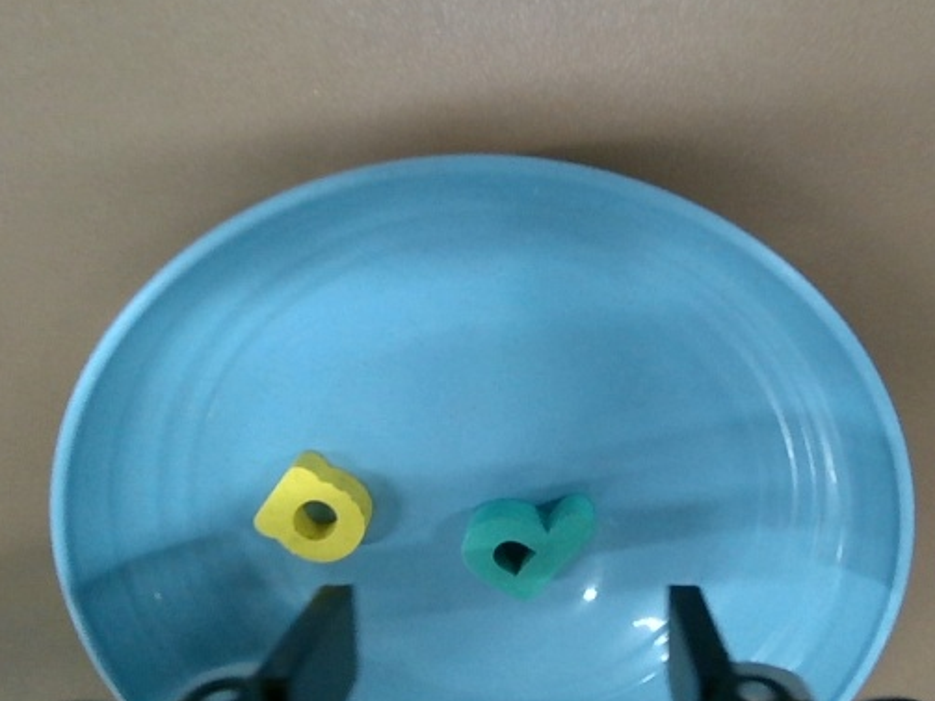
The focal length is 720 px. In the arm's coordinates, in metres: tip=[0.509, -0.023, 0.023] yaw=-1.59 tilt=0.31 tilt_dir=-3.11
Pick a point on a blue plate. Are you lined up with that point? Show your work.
Blue plate: at (469, 326)
Going straight down, the gripper lands at: (513, 563)
Gap right in the image ≈ -0.008 m
Gap up in the image ≈ 0.060 m
Image right, in the arm's axes = (cos(yaw), sin(yaw)) = (cos(-1.59), sin(-1.59)) = (-0.019, -1.000)
Image up, in the arm's axes = (-sin(yaw), cos(yaw)) = (1.000, -0.019)
Move = gap right · image right + gap up · image up = -0.008 · (-0.019, -1.000) + 0.060 · (1.000, -0.019) = (0.060, 0.007) m
Target = tip + move = (0.509, -0.023) + (0.060, 0.007) = (0.569, -0.016) m
Length of the move = √(0.060² + 0.007²) = 0.060 m
Lined up (within 0.02 m)? 0.060 ≥ 0.02, so no
